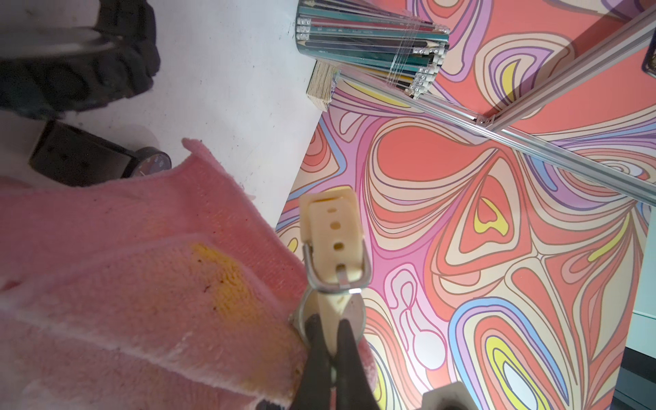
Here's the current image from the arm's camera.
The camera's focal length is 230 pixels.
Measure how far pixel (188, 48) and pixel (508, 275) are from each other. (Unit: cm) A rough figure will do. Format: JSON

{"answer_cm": 78}

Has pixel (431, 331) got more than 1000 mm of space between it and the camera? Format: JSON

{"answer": false}

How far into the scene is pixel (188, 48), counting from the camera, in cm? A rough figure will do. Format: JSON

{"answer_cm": 16}

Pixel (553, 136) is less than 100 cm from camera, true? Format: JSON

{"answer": true}

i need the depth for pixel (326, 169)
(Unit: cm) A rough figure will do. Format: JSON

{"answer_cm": 65}

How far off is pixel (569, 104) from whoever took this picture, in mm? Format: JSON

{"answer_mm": 500}

